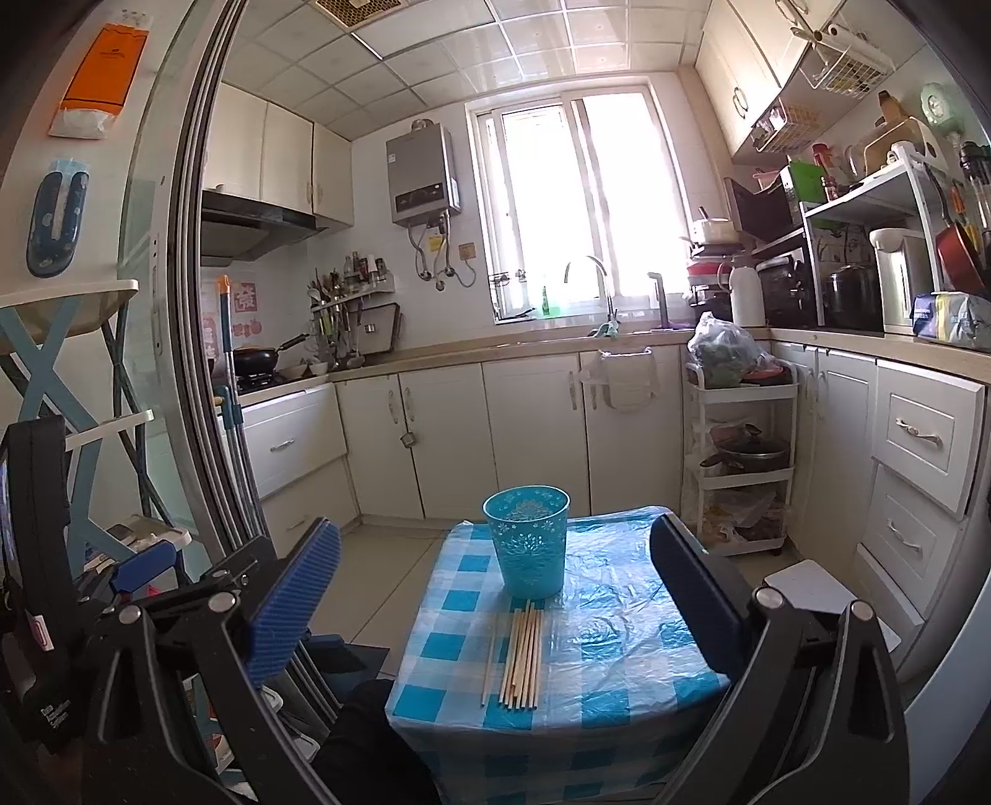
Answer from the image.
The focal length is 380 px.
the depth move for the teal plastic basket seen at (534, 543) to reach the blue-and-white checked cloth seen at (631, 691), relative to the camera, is closer
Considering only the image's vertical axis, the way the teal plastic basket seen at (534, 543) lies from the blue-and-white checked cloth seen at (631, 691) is up.
